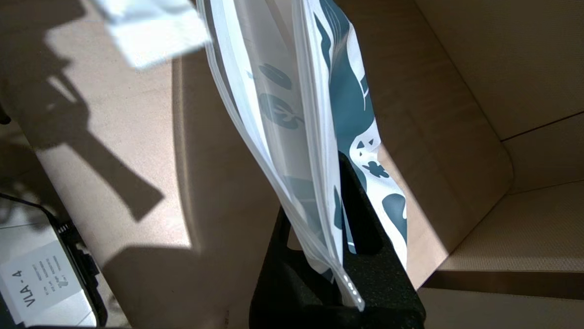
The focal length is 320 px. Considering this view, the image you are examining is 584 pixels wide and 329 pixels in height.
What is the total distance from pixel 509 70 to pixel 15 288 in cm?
78.0

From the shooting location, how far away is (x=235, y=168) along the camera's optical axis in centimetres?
20.8

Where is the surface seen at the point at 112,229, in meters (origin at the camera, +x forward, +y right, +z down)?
(0.176, -0.100, 0.037)

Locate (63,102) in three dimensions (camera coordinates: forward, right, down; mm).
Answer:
(181, -131, -36)

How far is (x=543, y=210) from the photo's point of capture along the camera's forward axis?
0.247 metres

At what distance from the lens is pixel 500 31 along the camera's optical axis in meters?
0.292

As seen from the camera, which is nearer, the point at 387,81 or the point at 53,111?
the point at 53,111

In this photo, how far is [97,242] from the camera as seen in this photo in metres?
0.177

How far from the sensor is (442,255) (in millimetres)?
258

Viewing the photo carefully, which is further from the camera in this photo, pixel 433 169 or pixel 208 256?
pixel 433 169

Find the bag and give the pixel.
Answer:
(291, 111)

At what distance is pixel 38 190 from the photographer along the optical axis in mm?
804

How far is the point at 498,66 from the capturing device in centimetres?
30.6

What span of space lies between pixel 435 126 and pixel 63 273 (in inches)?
25.72

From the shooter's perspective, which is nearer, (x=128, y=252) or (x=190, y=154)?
(x=128, y=252)

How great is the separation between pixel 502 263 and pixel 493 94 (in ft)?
0.621

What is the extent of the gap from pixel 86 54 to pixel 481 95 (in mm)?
355

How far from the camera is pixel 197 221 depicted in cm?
19.0
